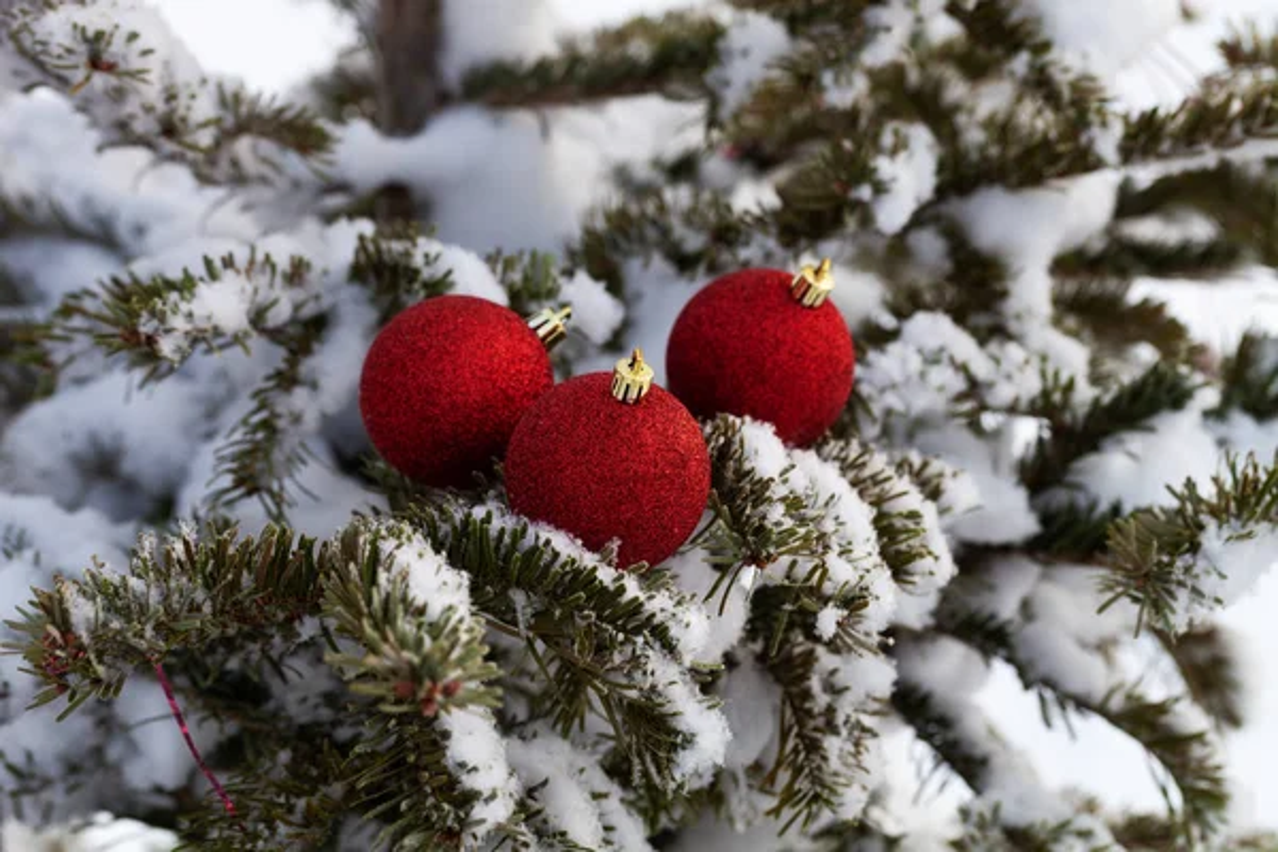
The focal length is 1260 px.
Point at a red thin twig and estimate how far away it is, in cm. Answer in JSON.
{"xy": [190, 740], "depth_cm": 40.6}
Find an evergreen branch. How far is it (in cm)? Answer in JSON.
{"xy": [588, 633], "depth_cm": 35.6}
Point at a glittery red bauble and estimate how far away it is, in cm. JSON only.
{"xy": [610, 469], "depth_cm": 37.1}
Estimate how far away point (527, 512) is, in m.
0.382
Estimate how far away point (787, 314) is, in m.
0.427
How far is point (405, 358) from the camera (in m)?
0.404
